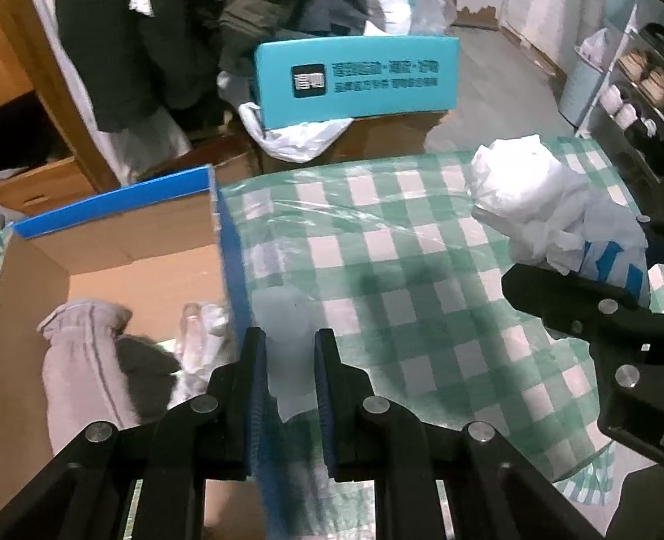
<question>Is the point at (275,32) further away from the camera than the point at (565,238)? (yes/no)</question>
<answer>Yes.</answer>
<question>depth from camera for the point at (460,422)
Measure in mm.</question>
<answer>About 285 mm.</answer>
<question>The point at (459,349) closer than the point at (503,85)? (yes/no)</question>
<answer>Yes.</answer>
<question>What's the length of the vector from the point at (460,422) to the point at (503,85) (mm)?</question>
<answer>About 1370 mm.</answer>
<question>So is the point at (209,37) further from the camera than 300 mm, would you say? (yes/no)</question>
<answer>Yes.</answer>
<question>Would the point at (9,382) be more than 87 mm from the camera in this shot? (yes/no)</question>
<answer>Yes.</answer>
